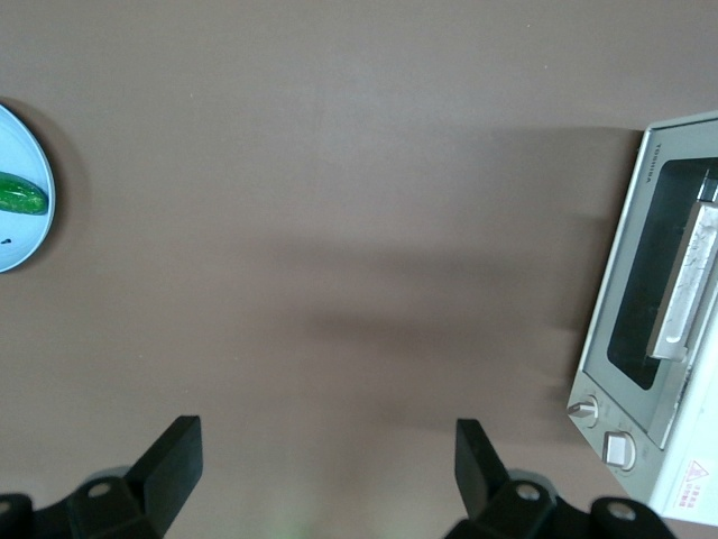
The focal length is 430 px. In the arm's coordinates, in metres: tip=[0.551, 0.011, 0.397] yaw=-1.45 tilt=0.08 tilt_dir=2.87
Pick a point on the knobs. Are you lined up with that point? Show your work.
Knobs: at (583, 409)
Going straight down, the gripper lands at: (367, 248)
Error right in the image ≈ 0.246 m
Error up in the image ≈ -0.178 m
Image right, in the arm's axes = (cos(yaw), sin(yaw)) = (cos(-1.45), sin(-1.45)) = (0.121, -0.993)
Image up, in the arm's axes = (-sin(yaw), cos(yaw)) = (0.993, 0.121)
Move = error right · image right + error up · image up = 0.246 · (0.121, -0.993) + (-0.178) · (0.993, 0.121) = (-0.147, -0.266) m
Target = tip + move = (0.551, 0.011) + (-0.147, -0.266) = (0.404, -0.255) m
Length of the move = √((-0.147)² + (-0.266)²) = 0.304 m
Lined up (within 0.02 m)? 0.304 ≥ 0.02, so no
